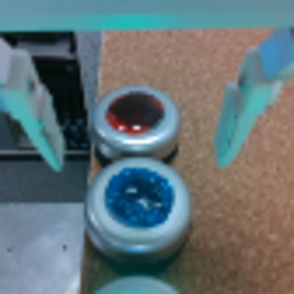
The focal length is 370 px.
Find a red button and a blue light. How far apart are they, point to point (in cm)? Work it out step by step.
Red button: pixel (134, 113), depth ≈ 26.5 cm
Blue light: pixel (134, 197), depth ≈ 22.3 cm
Gap in the image plane ≈ 5.5 cm
Depth gap = 26.5 − 22.3 = 4.2 cm
Total distance = √(gap in the image plane² + depth gap²) = √(5.5² + 4.2²) = 6.9 cm
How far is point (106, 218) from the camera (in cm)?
21.3
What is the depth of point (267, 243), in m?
0.248
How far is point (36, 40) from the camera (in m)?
1.525
